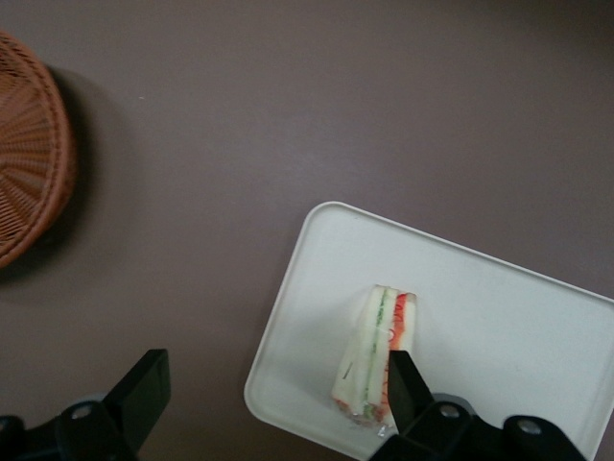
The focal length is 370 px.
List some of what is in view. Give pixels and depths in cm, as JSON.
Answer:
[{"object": "tray", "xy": [499, 317], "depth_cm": 41.2}, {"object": "basket", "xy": [34, 158], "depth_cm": 44.2}, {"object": "sandwich", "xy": [375, 353], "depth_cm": 36.3}]

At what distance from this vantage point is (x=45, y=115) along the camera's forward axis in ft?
1.449

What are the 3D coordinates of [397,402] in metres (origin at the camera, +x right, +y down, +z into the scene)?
(0.031, 0.059, 0.132)

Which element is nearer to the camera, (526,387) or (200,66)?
(526,387)

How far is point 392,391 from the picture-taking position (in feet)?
0.457

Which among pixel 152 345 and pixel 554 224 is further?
pixel 152 345

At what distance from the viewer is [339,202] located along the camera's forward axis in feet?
1.385

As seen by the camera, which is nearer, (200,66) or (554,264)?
(554,264)

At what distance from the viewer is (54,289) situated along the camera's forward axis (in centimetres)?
45.6

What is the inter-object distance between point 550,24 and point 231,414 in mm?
572

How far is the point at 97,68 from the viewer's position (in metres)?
0.454

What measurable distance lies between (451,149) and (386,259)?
0.145 metres

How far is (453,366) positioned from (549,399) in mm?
108

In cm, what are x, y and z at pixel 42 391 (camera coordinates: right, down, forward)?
(-32.9, 19.2, 45.6)

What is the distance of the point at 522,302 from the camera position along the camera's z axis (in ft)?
1.344

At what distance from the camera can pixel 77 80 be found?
456 mm

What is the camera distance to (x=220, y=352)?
17.27 inches

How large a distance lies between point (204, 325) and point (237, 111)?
255mm
